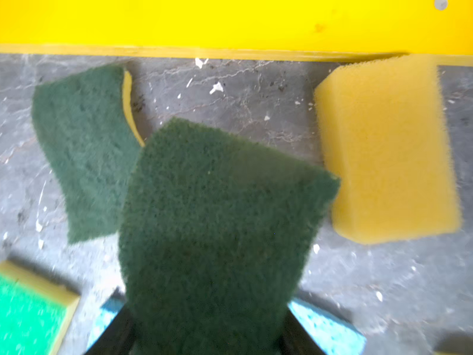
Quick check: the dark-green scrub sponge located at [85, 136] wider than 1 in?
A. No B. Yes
B.
